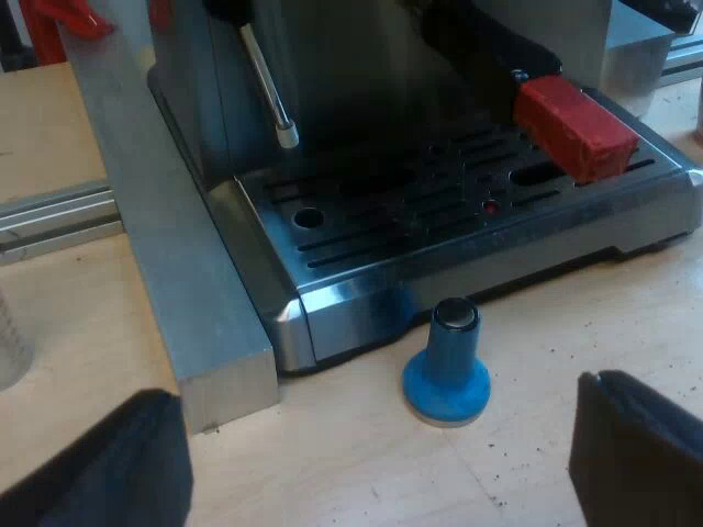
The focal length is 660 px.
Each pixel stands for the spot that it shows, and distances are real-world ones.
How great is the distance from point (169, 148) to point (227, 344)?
0.193 m

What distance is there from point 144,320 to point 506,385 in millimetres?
230

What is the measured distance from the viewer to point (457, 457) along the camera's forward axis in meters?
0.359

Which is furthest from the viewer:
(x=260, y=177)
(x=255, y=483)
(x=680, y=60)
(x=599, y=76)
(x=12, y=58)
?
(x=12, y=58)

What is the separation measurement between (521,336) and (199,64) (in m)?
0.253

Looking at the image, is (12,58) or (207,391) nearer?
(207,391)

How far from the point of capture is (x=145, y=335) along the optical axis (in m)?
0.418

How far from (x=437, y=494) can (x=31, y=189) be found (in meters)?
0.387

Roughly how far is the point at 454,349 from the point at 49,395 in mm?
233

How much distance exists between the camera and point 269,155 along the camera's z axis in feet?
1.456

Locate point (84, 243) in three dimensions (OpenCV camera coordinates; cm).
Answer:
(-19.6, -2.7, 47.7)

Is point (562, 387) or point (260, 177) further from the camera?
point (260, 177)

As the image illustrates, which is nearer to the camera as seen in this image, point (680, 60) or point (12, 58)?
point (680, 60)

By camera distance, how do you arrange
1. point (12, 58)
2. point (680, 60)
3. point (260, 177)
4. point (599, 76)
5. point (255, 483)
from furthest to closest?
point (12, 58), point (680, 60), point (599, 76), point (260, 177), point (255, 483)

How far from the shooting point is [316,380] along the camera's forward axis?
39.4 centimetres

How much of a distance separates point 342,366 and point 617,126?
0.221 meters

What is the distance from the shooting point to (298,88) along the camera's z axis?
0.418 metres

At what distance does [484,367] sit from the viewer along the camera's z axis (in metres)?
0.385

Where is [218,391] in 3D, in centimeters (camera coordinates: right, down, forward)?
(-7.5, 5.9, 35.2)

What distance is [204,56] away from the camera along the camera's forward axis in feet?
1.262

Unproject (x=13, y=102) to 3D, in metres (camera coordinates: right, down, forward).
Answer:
(-0.313, -0.161, 0.606)

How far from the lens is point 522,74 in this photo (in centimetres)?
25.9

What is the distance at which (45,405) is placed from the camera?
381mm
